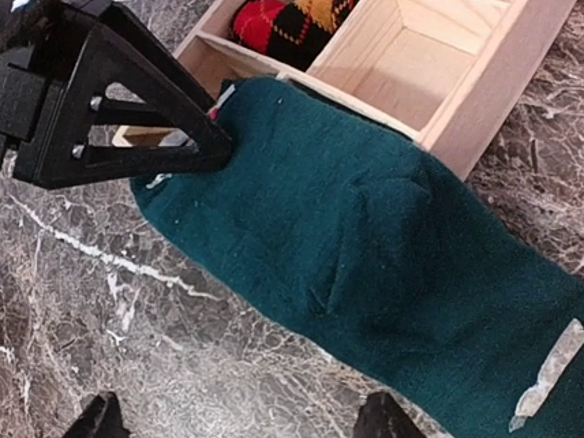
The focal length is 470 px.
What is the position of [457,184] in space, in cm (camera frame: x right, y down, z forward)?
(6.1, -1.3, 16.5)

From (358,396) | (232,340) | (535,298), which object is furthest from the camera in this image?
(232,340)

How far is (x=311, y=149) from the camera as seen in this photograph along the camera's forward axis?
189 mm

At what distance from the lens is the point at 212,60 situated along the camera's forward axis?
256mm

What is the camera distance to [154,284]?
10.73 inches

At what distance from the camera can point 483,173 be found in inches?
8.10

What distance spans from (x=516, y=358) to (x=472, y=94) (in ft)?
0.340

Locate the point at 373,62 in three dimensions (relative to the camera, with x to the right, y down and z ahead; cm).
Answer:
(4.5, -8.5, 24.3)

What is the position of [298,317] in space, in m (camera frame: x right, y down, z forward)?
(0.002, 0.034, 0.162)

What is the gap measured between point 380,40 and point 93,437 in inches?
9.17

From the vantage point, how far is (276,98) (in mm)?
201

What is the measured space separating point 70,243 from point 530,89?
0.319 metres

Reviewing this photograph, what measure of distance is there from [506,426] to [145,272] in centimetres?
22.0

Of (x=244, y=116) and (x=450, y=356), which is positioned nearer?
(x=450, y=356)

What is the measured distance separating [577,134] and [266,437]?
0.207m

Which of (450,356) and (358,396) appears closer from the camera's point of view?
(450,356)

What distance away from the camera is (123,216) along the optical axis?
1.002 ft

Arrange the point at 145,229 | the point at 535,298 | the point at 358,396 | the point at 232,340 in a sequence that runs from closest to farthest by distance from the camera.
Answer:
1. the point at 535,298
2. the point at 358,396
3. the point at 232,340
4. the point at 145,229

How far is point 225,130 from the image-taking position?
20.8cm

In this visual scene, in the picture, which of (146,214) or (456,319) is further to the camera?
(146,214)

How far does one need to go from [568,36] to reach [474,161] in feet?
0.304

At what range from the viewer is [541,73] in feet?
0.677

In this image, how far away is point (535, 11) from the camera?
0.173 m
